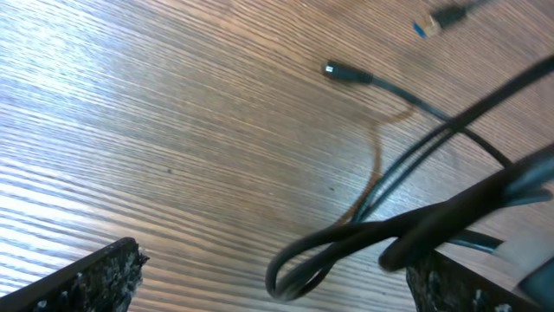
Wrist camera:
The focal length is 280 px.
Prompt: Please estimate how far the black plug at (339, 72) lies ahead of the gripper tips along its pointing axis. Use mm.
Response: 153 mm

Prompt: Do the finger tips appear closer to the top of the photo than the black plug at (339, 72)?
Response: no

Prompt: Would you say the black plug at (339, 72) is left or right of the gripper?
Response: right

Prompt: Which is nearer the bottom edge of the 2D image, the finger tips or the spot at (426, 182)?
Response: the finger tips

